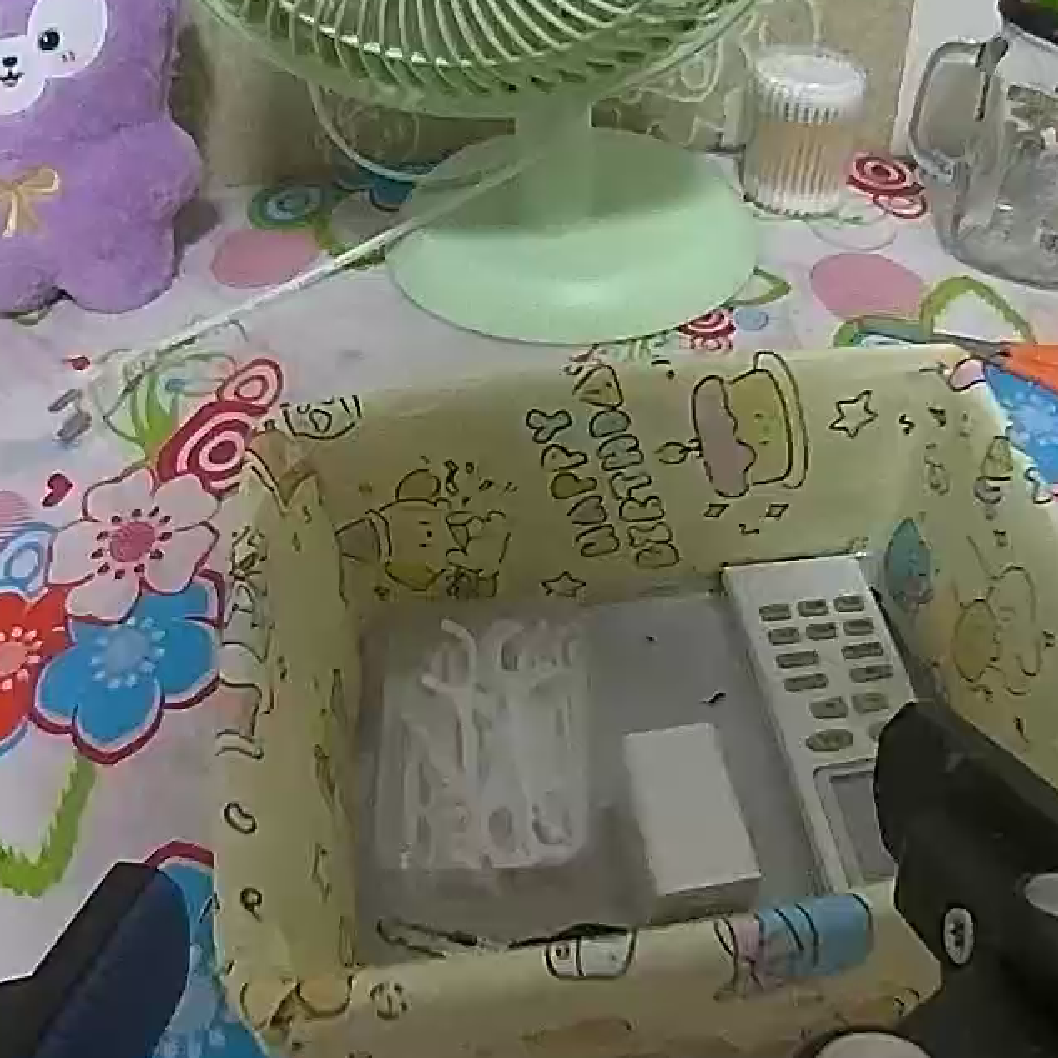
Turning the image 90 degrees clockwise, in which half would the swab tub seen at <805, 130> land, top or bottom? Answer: bottom
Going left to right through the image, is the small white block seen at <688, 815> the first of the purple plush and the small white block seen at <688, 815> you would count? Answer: no
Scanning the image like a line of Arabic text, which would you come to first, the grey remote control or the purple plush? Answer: the grey remote control
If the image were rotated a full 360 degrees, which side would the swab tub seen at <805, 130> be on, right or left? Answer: right
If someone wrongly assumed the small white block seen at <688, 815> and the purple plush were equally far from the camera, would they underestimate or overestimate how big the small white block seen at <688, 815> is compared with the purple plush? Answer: overestimate
